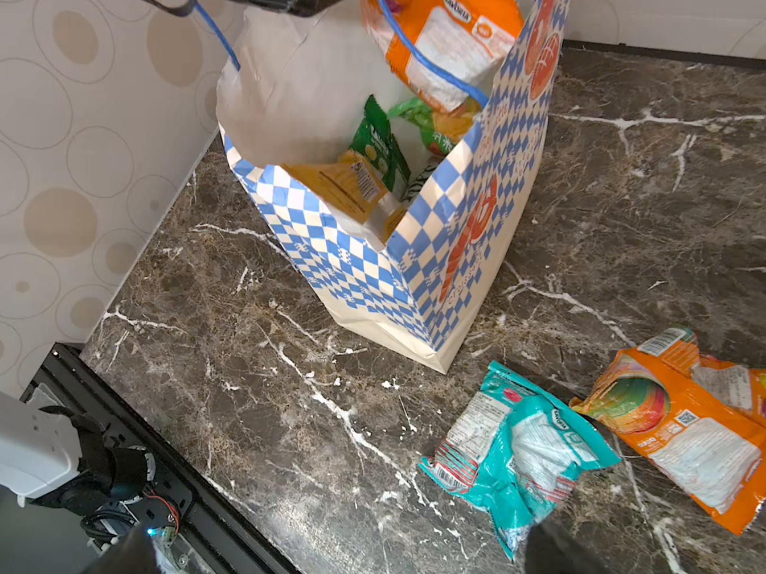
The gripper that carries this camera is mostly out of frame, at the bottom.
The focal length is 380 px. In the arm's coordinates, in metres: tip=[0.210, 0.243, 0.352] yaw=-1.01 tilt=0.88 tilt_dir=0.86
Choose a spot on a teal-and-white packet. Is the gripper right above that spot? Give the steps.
Teal-and-white packet: at (520, 457)
Where the gripper would land: (457, 502)
Error right in the image ≈ 0.064 m
Error up in the image ≈ 0.038 m
Image right, in the arm's axes = (cos(yaw), sin(yaw)) = (cos(-1.01), sin(-1.01)) = (0.532, -0.847)
Image up, in the arm's axes = (-sin(yaw), cos(yaw)) = (0.847, 0.532)
Move = error right × image right + error up × image up = 0.064 × (0.532, -0.847) + 0.038 × (0.847, 0.532) = (0.066, -0.034) m
Goal = tip + move = (0.210, 0.243) + (0.066, -0.034) = (0.276, 0.209) m
Length of the move = √(0.066² + (-0.034)²) = 0.074 m
Lined up (within 0.02 m)? 0.074 ≥ 0.02, so no
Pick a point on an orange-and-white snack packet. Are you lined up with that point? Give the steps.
Orange-and-white snack packet: at (443, 37)
Where the gripper would land: (457, 502)
Error right in the image ≈ 0.040 m (measured parallel to the ground, though from here the point appears left of the landing spot)
Error up in the image ≈ 0.283 m
Image right, in the arm's axes = (cos(yaw), sin(yaw)) = (cos(-1.01), sin(-1.01)) = (0.532, -0.847)
Image up, in the arm's axes = (-sin(yaw), cos(yaw)) = (0.847, 0.532)
Move = error right × image right + error up × image up = 0.040 × (0.532, -0.847) + 0.283 × (0.847, 0.532) = (0.261, 0.117) m
Goal = tip + move = (0.210, 0.243) + (0.261, 0.117) = (0.471, 0.360) m
Length of the move = √(0.261² + 0.117²) = 0.286 m
Lined up (within 0.02 m)? 0.286 ≥ 0.02, so no
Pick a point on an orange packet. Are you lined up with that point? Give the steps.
Orange packet: at (696, 427)
Where the gripper would land: (457, 502)
Error right in the image ≈ 0.195 m
Error up in the image ≈ 0.056 m
Image right, in the arm's axes = (cos(yaw), sin(yaw)) = (cos(-1.01), sin(-1.01)) = (0.532, -0.847)
Image up, in the arm's axes = (-sin(yaw), cos(yaw)) = (0.847, 0.532)
Move = error right × image right + error up × image up = 0.195 × (0.532, -0.847) + 0.056 × (0.847, 0.532) = (0.151, -0.135) m
Goal = tip + move = (0.210, 0.243) + (0.151, -0.135) = (0.361, 0.108) m
Length of the move = √(0.151² + (-0.135)²) = 0.203 m
Lined up (within 0.02 m)? 0.203 ≥ 0.02, so no
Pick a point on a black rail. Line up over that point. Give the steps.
Black rail: at (245, 528)
Where the gripper would land: (457, 502)
Error right in the image ≈ -0.251 m
Error up in the image ≈ -0.031 m
Image right, in the arm's axes = (cos(yaw), sin(yaw)) = (cos(-1.01), sin(-1.01)) = (0.532, -0.847)
Image up, in the arm's axes = (-sin(yaw), cos(yaw)) = (0.847, 0.532)
Move = error right × image right + error up × image up = -0.251 × (0.532, -0.847) + (-0.031) × (0.847, 0.532) = (-0.160, 0.196) m
Goal = tip + move = (0.210, 0.243) + (-0.160, 0.196) = (0.050, 0.439) m
Length of the move = √((-0.160)² + 0.196²) = 0.253 m
Already lined up (within 0.02 m)? 0.253 ≥ 0.02, so no
